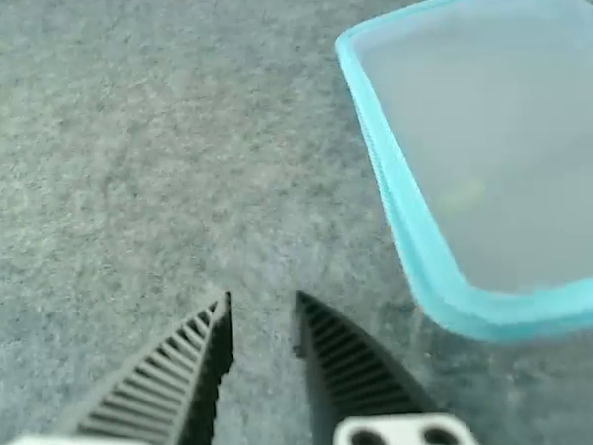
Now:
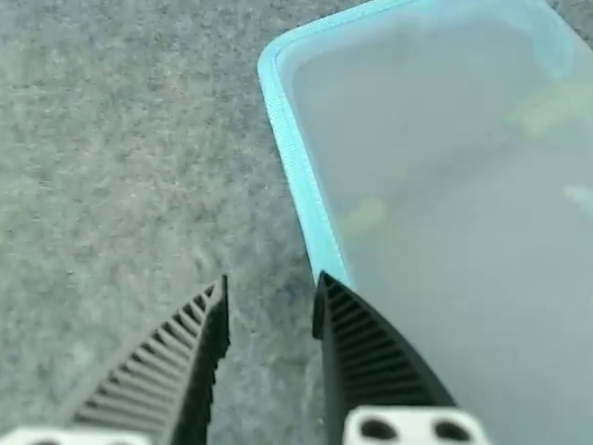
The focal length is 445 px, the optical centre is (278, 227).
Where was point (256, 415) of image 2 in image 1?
hidden
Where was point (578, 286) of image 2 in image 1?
out of view
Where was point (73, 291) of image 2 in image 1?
[212, 240]
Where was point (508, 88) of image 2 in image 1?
out of view
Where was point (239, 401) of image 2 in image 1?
hidden
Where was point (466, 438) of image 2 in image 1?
on the gripper
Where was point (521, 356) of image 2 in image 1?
out of view
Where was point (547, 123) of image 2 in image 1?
out of view
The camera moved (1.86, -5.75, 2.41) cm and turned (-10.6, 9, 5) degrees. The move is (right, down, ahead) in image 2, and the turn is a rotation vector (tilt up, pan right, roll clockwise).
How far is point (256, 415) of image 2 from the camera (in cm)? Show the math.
Match in image 1: hidden, so can't triangulate
Depth by eye: about 17.3 cm
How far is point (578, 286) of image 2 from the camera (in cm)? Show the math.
Match in image 1: out of view, so can't triangulate
Depth by eye: about 15.7 cm
